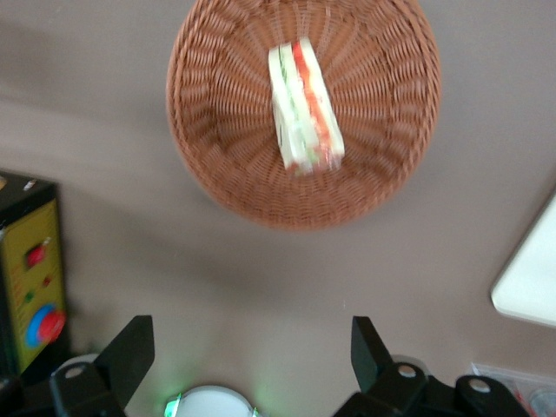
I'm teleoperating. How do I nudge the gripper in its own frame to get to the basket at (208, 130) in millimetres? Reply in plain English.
Travel 75 millimetres left, 110 millimetres up and 278 millimetres forward.
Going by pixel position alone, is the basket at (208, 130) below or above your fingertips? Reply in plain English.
In the image, the basket at (208, 130) is above the fingertips.
